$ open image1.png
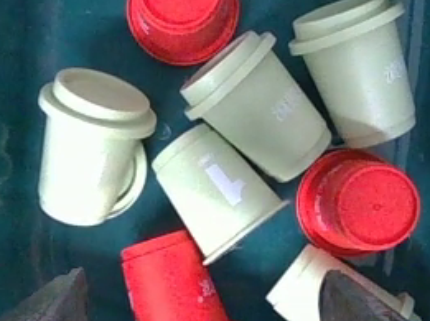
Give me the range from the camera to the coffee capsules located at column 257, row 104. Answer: Roughly 20.1 centimetres.
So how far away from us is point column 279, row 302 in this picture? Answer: The depth is 20.8 centimetres.
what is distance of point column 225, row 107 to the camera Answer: Depth: 20.2 centimetres.
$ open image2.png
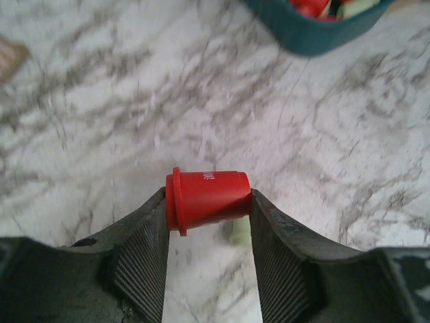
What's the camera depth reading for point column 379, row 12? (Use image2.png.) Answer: Its depth is about 29.8 centimetres.
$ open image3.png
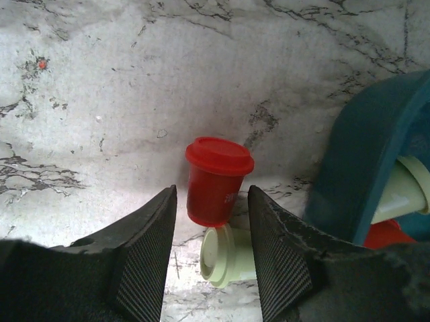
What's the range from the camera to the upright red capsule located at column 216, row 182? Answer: Somewhere near 12.9 centimetres.
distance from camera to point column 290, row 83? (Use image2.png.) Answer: It's about 32.5 centimetres away.
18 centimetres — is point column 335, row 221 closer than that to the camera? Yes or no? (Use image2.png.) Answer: No
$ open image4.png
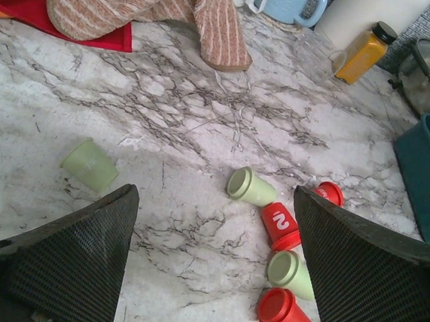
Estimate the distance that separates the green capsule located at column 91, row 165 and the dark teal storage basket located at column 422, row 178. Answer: roughly 44.3 centimetres
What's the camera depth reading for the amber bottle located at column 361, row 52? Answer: Approximately 48.9 centimetres.
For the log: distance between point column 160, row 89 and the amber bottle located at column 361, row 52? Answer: 36.0 centimetres
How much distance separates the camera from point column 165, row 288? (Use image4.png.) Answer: Around 23.2 centimetres.
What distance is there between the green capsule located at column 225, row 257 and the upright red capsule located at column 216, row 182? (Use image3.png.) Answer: My estimate is 4.1 centimetres.
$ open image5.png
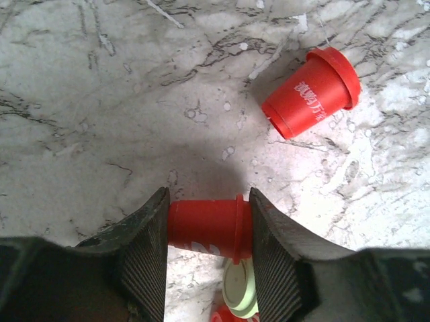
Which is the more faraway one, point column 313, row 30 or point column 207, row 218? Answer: Point column 313, row 30 is further away.
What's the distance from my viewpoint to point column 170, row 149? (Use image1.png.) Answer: I'd say 20.6 centimetres.
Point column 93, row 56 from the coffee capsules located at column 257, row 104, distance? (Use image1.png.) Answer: Best guess: 6.4 centimetres.
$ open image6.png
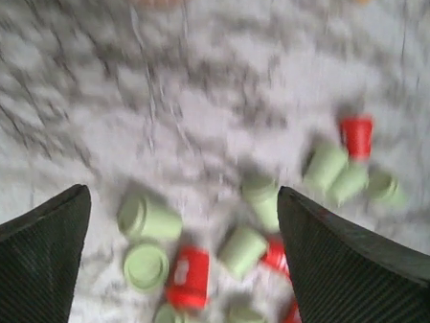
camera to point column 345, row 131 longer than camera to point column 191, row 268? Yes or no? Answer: Yes
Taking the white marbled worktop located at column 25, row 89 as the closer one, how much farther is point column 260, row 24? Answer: Point column 260, row 24 is 11.7 centimetres farther back.
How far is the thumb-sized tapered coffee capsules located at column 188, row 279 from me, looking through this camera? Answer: 29.2 centimetres or so.
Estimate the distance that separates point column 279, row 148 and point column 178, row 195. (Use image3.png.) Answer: Roughly 6.8 centimetres.
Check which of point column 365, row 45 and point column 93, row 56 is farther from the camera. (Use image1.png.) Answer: point column 93, row 56
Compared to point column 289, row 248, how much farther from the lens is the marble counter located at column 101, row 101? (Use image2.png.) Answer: I'd say 24.5 centimetres.
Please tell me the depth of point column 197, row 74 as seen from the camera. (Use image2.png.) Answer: Approximately 33.0 centimetres.
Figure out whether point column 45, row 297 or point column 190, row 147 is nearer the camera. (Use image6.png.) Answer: point column 45, row 297
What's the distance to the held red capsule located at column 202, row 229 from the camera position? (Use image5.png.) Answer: About 12.6 centimetres from the camera.
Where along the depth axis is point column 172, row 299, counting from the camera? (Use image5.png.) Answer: Maybe 16.3 centimetres.
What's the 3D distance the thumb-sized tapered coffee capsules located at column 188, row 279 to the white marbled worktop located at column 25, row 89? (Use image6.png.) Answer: The distance is about 18.9 centimetres.
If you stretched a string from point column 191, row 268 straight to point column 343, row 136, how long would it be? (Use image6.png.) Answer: Close to 23.4 centimetres.
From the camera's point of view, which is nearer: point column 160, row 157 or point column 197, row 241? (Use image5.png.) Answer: The closer one is point column 197, row 241.
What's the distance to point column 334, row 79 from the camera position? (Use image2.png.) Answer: I'd say 32.6 centimetres.
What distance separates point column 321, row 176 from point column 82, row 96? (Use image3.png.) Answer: I'd say 14.5 centimetres.
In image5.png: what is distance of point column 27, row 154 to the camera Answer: Point column 27, row 154 sits about 13.9 centimetres away.
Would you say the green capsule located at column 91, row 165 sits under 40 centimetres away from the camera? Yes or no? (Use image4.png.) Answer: Yes
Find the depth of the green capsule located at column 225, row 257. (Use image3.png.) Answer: It's about 13.7 centimetres away.
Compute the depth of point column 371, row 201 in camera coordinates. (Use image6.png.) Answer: Looks like 44.4 centimetres.
